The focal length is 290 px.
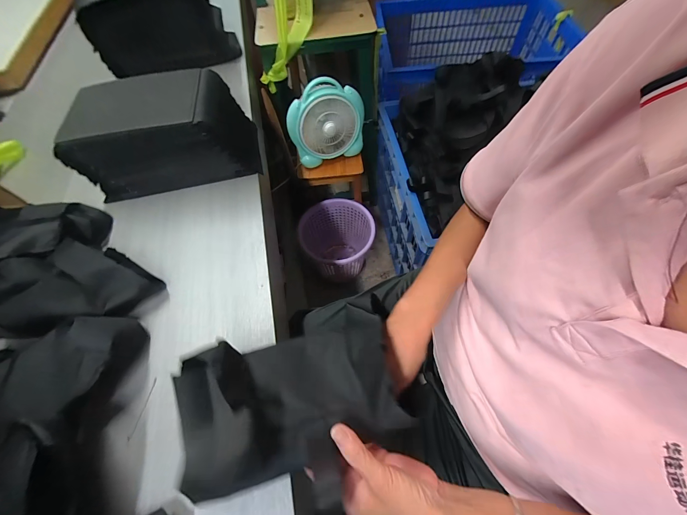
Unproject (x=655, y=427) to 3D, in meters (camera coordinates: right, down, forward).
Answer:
(0.192, 0.105, 0.180)

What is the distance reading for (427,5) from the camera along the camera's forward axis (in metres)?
1.466

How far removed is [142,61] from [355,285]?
926 millimetres

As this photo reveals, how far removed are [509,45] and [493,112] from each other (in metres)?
1.192

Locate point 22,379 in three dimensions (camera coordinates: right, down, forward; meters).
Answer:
(-0.385, 0.147, 0.351)

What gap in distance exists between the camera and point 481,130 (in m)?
0.805

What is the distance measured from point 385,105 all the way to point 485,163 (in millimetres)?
809

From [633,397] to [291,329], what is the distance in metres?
0.461

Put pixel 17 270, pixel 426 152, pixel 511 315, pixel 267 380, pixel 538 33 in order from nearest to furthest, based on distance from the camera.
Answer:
pixel 511 315
pixel 267 380
pixel 17 270
pixel 426 152
pixel 538 33

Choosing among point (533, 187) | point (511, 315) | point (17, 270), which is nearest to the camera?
point (533, 187)

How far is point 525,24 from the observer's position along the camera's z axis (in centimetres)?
147.8

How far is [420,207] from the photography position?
0.793 m

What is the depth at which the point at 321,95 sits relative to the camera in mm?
828

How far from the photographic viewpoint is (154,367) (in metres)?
0.408

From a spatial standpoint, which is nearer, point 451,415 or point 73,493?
point 73,493

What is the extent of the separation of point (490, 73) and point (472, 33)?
959 mm

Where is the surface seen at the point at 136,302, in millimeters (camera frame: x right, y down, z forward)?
(-314, 68, 444)

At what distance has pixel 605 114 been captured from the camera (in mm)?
187

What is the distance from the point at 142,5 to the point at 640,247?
89.1 cm

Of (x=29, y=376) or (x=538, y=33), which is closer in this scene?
(x=29, y=376)

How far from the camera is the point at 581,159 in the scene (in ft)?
0.663

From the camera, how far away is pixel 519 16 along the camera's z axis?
1.454m

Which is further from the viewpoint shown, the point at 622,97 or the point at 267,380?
the point at 267,380
